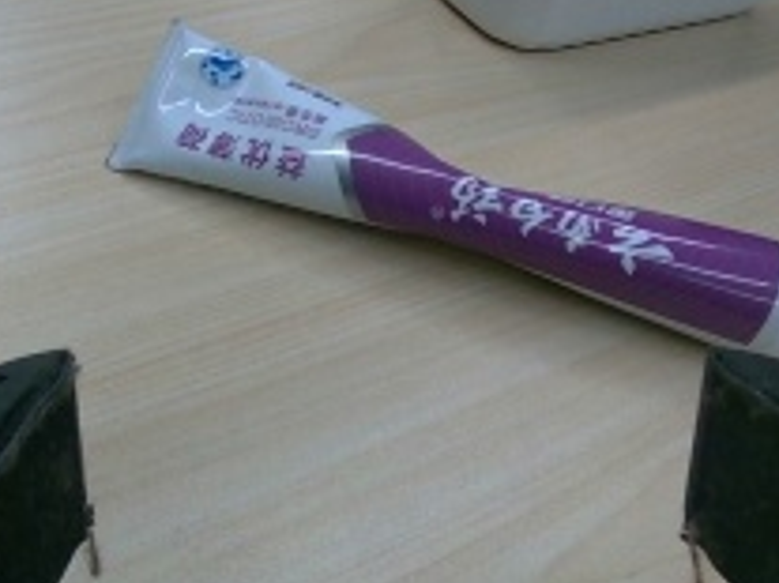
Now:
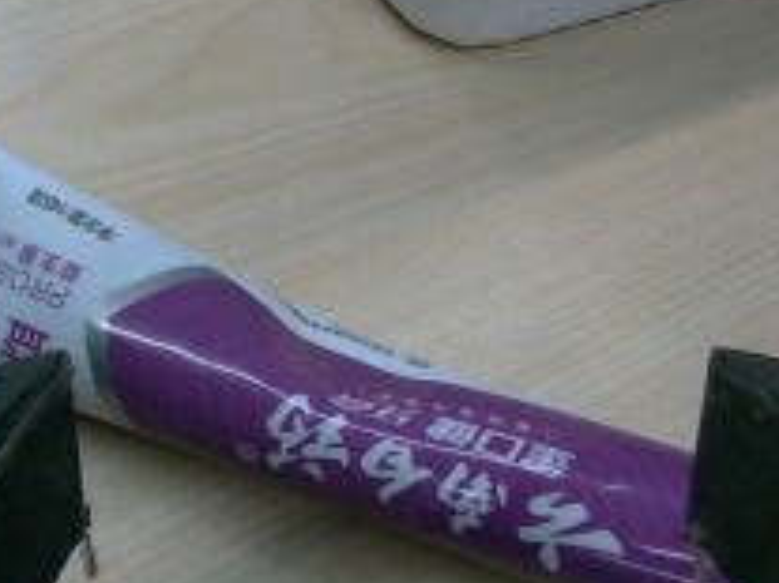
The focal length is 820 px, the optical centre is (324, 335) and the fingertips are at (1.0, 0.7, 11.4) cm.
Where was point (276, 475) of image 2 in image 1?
[455, 226]
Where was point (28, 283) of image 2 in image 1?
[293, 126]
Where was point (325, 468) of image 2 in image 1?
[487, 216]
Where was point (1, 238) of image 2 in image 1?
[272, 105]
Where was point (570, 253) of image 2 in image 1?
[616, 162]
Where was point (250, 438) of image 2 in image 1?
[440, 202]
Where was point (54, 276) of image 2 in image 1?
[309, 121]
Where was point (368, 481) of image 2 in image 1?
[514, 222]
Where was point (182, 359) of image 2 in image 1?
[394, 164]
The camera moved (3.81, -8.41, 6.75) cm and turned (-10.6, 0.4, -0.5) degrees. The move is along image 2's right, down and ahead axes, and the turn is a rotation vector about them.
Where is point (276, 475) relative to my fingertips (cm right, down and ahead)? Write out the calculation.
Same point in image 1: (455, 226)
Lens distortion: small
Corrected for the turn = (455, 226) rotated by (10.6, -0.4, 0.5) degrees = (456, 67)
Shift in y = 67 - 475 = -408 px
Pixels from centre = 67 - 335 = -268 px
Depth = (focal length * move down - pixels from centre * move ahead) / shift = (820 * (-8.41) - (-268) * 6.75) / (-408) = (-6896.2 - (-1809)) / (-408) = -5087.2 / (-408) = 12.5 cm
Right of the camera = (x - centre x) * depth / focal length = (276 - 324) * 12.5 / 820 = -0.7 cm
Down from the camera = (y - centre y) * depth / focal length = (475 - 335) * 12.5 / 820 = 2.1 cm
From the fingertips = (right, down, depth) - fingertips = (-0.7, 2.1, 12.5) - (1.0, 0.7, 11.4) = (-1.7, 1.4, 1.1) cm
Would the fingertips close on that exact spot? maybe
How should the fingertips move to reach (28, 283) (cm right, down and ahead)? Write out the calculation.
Same point in image 1: (293, 126)
Lens distortion: small
Corrected for the turn = (293, 126) rotated by (10.6, -0.4, 0.5) degrees = (288, -46)
Shift in y = -46 - 283 = -329 px
Pixels from centre = -46 - 335 = -381 px
Depth = (focal length * move down - pixels from centre * move ahead) / shift = (820 * (-8.41) - (-381) * 6.75) / (-329) = (-6896.2 - (-2571.75)) / (-329) = -4324.45 / (-329) = 13.1 cm
Right of the camera = (x - centre x) * depth / focal length = (28 - 324) * 13.1 / 820 = -4.7 cm
Down from the camera = (y - centre y) * depth / focal length = (283 - 335) * 13.1 / 820 = -0.8 cm
From the fingertips = (right, down, depth) - fingertips = (-4.7, -0.8, 13.1) - (1.0, 0.7, 11.4) = (-5.7, -1.5, 1.7) cm
Would the fingertips close on that exact spot? no
